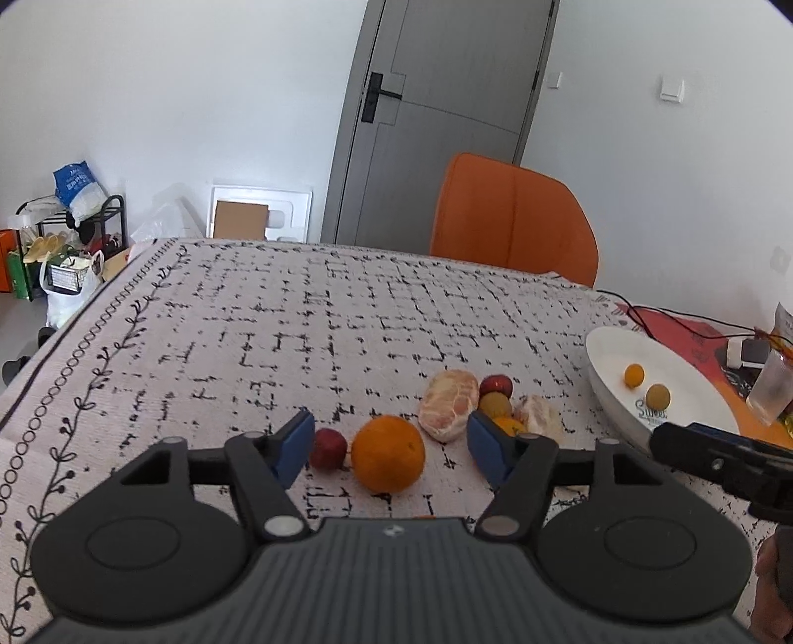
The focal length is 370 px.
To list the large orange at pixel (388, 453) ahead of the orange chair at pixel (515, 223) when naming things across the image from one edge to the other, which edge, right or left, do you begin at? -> left
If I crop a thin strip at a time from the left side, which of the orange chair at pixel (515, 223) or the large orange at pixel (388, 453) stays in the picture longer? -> the orange chair
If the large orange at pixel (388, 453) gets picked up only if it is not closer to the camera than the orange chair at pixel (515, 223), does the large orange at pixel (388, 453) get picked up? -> no
